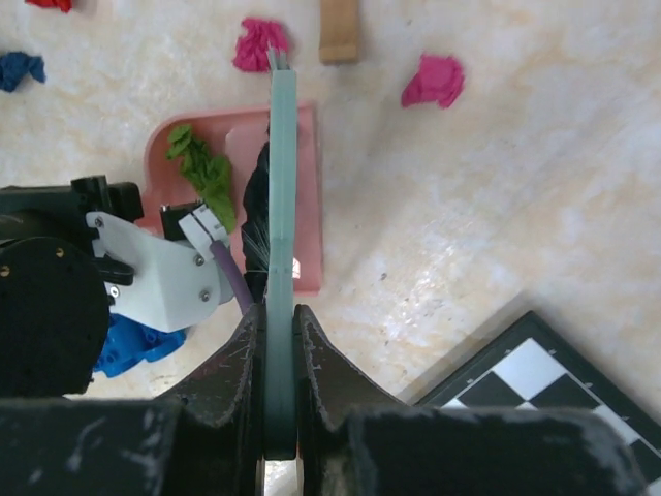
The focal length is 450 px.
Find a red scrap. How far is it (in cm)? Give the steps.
Position in the image: (439, 78)
Edges: (412, 80), (463, 81)
Size in pixels = √((463 - 412)² + (81 - 80)²) = 51 px
True size ≈ 3.4 cm
Distance = focal length × true size / size in pixels = 450 × 3.4 / 51 = 30.0 cm
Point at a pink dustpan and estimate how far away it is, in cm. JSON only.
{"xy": [232, 129], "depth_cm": 34.4}
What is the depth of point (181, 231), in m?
0.222
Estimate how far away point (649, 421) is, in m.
0.314
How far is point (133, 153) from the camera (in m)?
0.368
